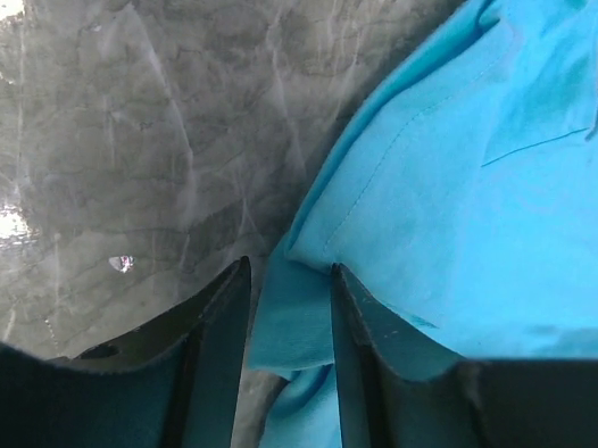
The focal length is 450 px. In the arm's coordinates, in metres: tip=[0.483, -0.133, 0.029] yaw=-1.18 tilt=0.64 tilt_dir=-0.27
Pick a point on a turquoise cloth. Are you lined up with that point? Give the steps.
Turquoise cloth: at (492, 198)
Spot straight below the gripper: (283, 264)
Offset right in the picture ≈ 0.097 m
Offset up in the picture ≈ 0.010 m
Picture right, in the arm's axes = (cos(yaw), sin(yaw)) = (cos(-1.18), sin(-1.18)) = (0.381, -0.925)
Picture up, in the arm's axes = (-sin(yaw), cos(yaw)) = (0.925, 0.381)
Move = offset right × picture right + offset up × picture up = 0.097 × (0.381, -0.925) + 0.010 × (0.925, 0.381) = (0.046, -0.086) m
Goal = tip + move = (0.483, -0.133) + (0.046, -0.086) = (0.529, -0.219) m
Distance to move = √(0.046² + (-0.086)²) = 0.098 m
Lined up (within 0.02 m)? 0.098 ≥ 0.02, so no
